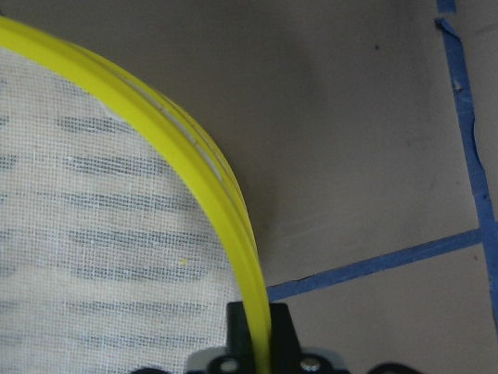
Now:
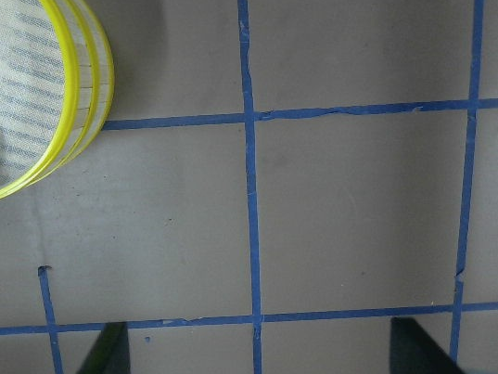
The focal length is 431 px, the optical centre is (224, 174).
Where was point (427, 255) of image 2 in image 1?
out of view
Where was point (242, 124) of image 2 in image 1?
[479, 247]
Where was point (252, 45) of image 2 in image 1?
[479, 116]
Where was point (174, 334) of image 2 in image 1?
out of view
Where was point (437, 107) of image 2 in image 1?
out of view
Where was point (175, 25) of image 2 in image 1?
[344, 112]
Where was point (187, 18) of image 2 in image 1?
[363, 95]
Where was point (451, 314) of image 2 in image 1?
out of view
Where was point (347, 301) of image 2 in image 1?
out of view
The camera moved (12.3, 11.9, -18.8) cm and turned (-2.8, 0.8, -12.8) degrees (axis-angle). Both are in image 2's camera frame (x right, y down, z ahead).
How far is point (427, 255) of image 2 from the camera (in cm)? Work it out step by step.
Same point in image 1: out of view, so can't triangulate
Depth ≈ 49.3 cm
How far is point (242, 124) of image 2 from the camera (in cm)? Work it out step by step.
Same point in image 1: (479, 247)
Lens distortion: small
Without the rotation = (479, 247) rotated by (2.8, -0.8, 12.8) degrees = (449, 278)
Shift in x = 449 - 242 = 207 px
Pixels from centre = 449 - 224 = 225 px
Depth = (focal length × move right - pixels from centre × move ahead) / shift = (431 × 12.3 - 225 × (-18.8)) / 207 = (5301.3 - (-4230)) / 207 = 9531.3 / 207 = 46.0 cm
